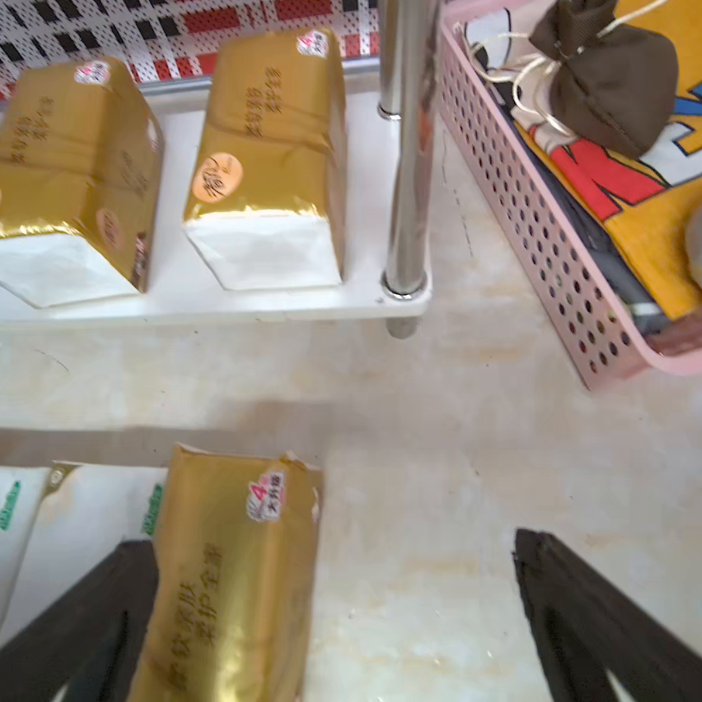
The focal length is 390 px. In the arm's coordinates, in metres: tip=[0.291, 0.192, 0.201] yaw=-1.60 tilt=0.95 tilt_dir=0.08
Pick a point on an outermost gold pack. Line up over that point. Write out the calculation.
Outermost gold pack: pixel (241, 508)
Spot straight below the gripper: (374, 566)
Gap right in the picture ≈ -0.066 m
Gap up in the picture ≈ 0.026 m
Picture right, in the arm's axes = (cos(yaw), sin(yaw)) = (cos(-1.60), sin(-1.60)) = (-0.029, -1.000)
Picture up, in the arm's axes = (-sin(yaw), cos(yaw)) = (1.000, -0.029)
Move = gap right * picture right + gap up * picture up = -0.066 * (-0.029, -1.000) + 0.026 * (1.000, -0.029) = (0.028, 0.065) m
New position = tip + move = (0.291, 0.192) + (0.028, 0.065) = (0.319, 0.257) m
Length of the move = sqrt(0.028^2 + 0.065^2) = 0.071 m
Lined up to begin with (within 0.02 m)? 0.071 >= 0.02, so no
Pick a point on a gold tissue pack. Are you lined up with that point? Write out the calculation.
Gold tissue pack: pixel (54, 230)
Spot straight below the gripper: (374, 566)
Gap right in the picture ≈ -0.173 m
Gap up in the picture ≈ 0.161 m
Picture right, in the arm's axes = (cos(yaw), sin(yaw)) = (cos(-1.60), sin(-1.60)) = (-0.029, -1.000)
Picture up, in the arm's axes = (-sin(yaw), cos(yaw)) = (1.000, -0.029)
Move = gap right * picture right + gap up * picture up = -0.173 * (-0.029, -1.000) + 0.161 * (1.000, -0.029) = (0.166, 0.168) m
New position = tip + move = (0.291, 0.192) + (0.166, 0.168) = (0.457, 0.360) m
Length of the move = sqrt(0.166^2 + 0.168^2) = 0.236 m
Lined up (within 0.02 m)? 0.236 >= 0.02, so no
